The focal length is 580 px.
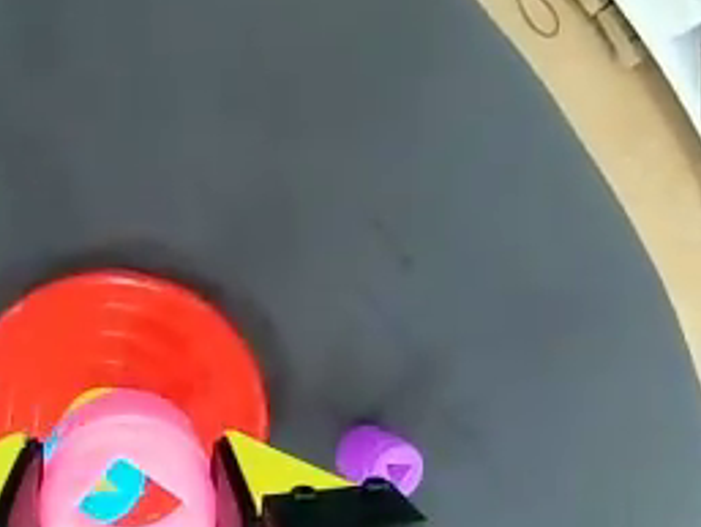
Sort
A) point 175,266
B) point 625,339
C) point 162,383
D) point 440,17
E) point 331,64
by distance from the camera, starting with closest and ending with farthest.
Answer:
point 162,383
point 175,266
point 331,64
point 440,17
point 625,339

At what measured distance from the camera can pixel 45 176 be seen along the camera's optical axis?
0.29 m

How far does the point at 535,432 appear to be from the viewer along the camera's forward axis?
38.2 cm

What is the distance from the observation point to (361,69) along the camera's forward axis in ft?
1.20

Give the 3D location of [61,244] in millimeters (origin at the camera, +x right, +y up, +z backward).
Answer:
(-159, 10, -292)

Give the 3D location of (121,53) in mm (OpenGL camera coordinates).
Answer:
(-133, 129, -314)

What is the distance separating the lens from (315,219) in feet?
1.12

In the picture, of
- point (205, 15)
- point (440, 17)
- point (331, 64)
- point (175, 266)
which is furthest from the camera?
point (440, 17)

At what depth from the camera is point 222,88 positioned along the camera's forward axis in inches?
13.08

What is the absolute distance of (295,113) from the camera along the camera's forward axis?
1.133ft

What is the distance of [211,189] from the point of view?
0.32 metres

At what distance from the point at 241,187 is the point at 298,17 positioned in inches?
4.85

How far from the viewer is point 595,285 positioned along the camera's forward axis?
1.346 feet

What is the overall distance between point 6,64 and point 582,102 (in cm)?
140.3

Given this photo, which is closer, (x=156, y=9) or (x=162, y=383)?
(x=162, y=383)

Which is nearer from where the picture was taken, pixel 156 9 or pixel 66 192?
pixel 66 192

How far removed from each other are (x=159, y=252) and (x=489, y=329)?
21.6 centimetres

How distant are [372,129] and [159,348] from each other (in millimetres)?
187

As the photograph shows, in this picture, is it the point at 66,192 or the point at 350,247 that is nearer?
the point at 66,192

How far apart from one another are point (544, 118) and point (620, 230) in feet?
0.35

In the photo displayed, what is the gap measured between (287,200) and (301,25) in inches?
4.65

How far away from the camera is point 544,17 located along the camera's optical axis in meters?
1.39

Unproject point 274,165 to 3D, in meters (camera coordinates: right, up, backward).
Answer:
(-0.044, 0.058, -0.337)
